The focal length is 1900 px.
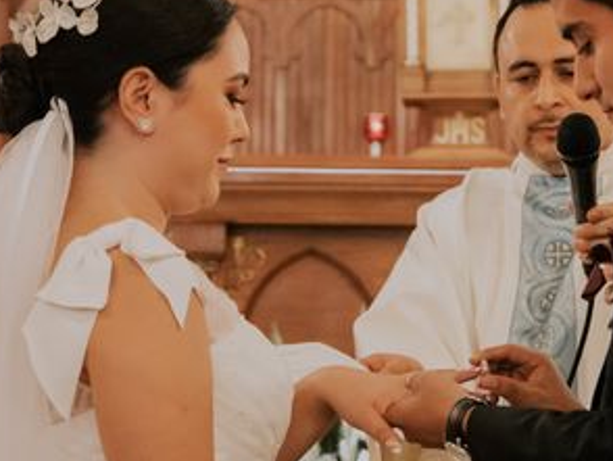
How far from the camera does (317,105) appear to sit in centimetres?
843

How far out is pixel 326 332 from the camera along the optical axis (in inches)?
275

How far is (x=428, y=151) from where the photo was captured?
7272 millimetres

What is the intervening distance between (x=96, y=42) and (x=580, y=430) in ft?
2.53

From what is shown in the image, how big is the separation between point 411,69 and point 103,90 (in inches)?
205

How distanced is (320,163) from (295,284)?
466 millimetres

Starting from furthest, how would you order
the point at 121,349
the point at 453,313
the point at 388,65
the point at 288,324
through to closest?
the point at 388,65 → the point at 288,324 → the point at 453,313 → the point at 121,349

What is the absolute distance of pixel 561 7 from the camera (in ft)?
7.78

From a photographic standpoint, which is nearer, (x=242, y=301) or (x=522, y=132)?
(x=522, y=132)

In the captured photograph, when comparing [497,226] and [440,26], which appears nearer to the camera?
[497,226]

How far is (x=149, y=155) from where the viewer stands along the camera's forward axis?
2419 millimetres

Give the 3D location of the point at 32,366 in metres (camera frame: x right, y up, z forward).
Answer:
(-0.33, -0.17, 2.35)

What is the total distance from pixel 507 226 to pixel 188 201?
1535 mm

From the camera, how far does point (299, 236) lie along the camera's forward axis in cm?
701

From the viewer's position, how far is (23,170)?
2.41 metres

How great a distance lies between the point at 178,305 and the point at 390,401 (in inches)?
21.3

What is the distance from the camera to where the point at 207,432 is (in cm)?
223

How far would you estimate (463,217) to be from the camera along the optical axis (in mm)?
3893

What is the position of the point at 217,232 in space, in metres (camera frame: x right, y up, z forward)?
(-0.32, -0.01, 6.83)

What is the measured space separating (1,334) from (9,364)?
4cm

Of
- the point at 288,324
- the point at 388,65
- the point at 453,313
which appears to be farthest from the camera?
the point at 388,65

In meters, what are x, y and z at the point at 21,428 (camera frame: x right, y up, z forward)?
(-0.36, -0.25, 2.41)

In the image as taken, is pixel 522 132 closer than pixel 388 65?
Yes
